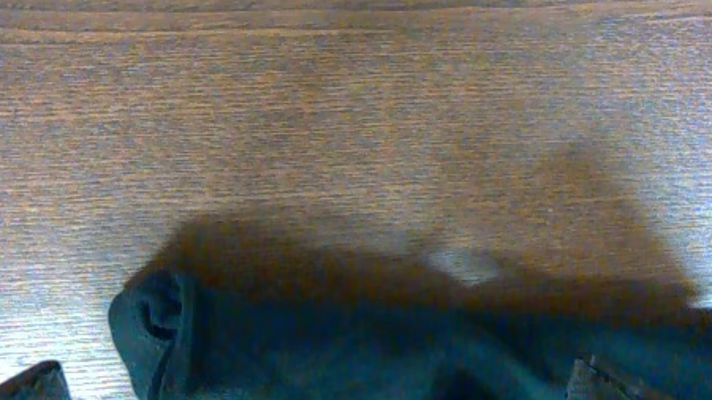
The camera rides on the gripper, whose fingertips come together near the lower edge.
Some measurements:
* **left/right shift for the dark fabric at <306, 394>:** Left 0.5 centimetres
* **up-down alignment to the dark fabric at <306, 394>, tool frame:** Down 6.4 centimetres
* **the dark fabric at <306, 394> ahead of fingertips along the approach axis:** 5.9 centimetres
